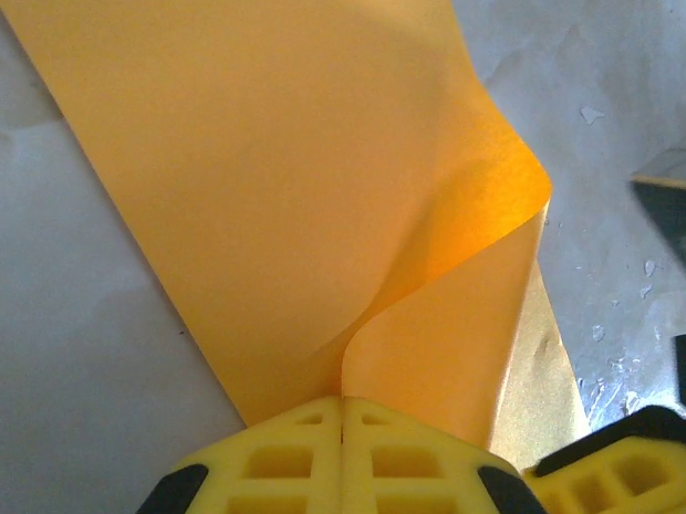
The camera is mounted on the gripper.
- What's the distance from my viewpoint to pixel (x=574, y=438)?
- Around 14.9 centimetres.
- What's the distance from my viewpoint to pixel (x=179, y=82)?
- Around 7.8 centimetres.
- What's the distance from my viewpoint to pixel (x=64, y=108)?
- Around 6.8 centimetres.
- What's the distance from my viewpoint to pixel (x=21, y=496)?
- Around 6.5 centimetres.
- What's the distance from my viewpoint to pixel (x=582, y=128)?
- Around 15.2 centimetres.
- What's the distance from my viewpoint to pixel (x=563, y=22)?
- Around 14.6 centimetres.
